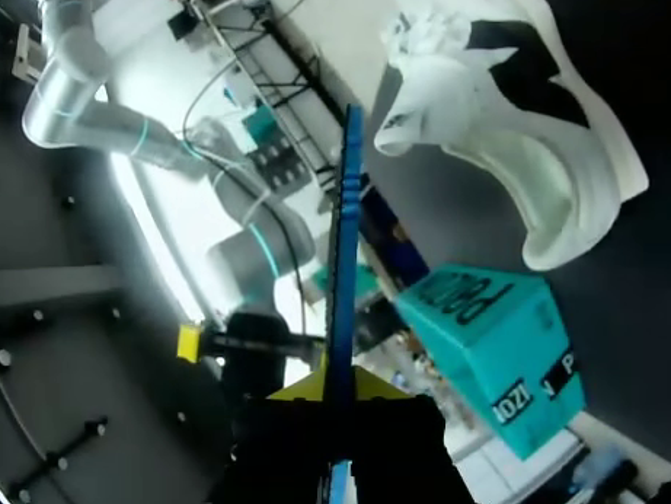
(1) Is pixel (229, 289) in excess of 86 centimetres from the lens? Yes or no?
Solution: No.
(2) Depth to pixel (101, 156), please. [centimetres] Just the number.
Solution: 279.2
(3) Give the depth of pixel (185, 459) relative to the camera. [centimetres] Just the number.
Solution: 222.5
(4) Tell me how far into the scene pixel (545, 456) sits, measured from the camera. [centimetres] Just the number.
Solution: 186.4
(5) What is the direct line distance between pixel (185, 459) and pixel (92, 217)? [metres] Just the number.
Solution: 2.866
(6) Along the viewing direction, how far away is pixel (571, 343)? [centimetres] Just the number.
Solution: 35.2
